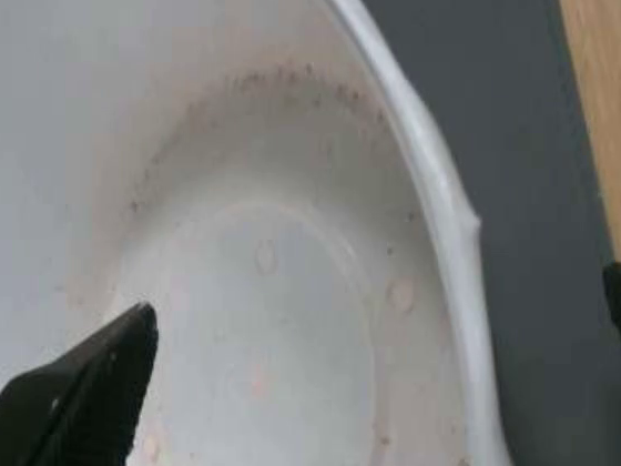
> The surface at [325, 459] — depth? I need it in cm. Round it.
22 cm
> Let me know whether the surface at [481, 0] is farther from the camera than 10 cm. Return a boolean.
true
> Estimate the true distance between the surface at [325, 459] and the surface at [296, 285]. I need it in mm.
55 mm
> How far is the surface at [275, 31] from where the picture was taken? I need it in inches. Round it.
8 in
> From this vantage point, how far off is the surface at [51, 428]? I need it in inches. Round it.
3 in
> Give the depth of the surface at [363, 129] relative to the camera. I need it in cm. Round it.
21 cm
